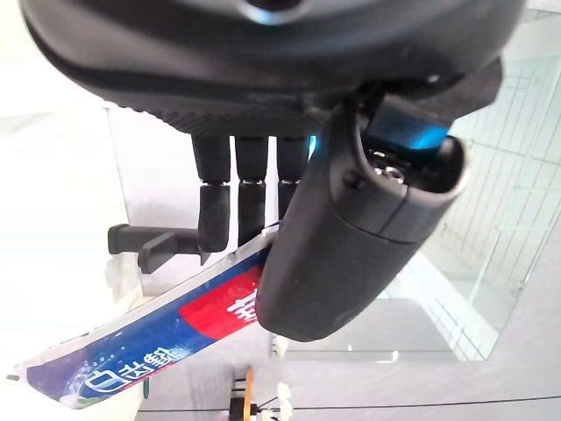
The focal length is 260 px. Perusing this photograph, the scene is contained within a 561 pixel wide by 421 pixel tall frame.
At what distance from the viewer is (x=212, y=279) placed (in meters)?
0.13

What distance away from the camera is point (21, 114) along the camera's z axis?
279 mm

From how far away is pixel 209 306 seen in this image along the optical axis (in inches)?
5.24

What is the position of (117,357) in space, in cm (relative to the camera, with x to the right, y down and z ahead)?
(-8.3, 7.0, 13.5)

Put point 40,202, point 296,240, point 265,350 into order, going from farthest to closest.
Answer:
point 265,350, point 40,202, point 296,240

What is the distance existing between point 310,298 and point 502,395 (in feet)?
3.88

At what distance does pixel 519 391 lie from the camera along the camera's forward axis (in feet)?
2.77

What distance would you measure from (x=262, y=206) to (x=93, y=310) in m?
0.54

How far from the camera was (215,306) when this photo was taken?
13.3cm

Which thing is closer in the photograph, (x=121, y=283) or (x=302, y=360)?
(x=121, y=283)

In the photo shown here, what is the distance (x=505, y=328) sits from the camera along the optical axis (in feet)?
2.48

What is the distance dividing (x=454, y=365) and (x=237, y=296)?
3.124 ft

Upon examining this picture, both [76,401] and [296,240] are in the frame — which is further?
[76,401]

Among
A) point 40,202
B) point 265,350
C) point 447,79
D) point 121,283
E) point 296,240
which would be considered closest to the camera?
point 447,79

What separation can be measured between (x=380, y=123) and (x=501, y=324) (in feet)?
3.30

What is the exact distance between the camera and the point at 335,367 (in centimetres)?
79.0

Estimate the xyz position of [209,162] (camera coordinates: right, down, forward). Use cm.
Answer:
(-3.7, -2.8, 13.4)

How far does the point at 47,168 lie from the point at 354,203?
48.2 cm

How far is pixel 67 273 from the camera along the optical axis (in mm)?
466

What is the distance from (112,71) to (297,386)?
94.2 cm

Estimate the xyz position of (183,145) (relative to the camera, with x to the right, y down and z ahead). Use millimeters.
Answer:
(-188, -142, 510)

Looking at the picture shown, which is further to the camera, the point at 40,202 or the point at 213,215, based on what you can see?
the point at 40,202

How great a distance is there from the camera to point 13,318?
0.42m
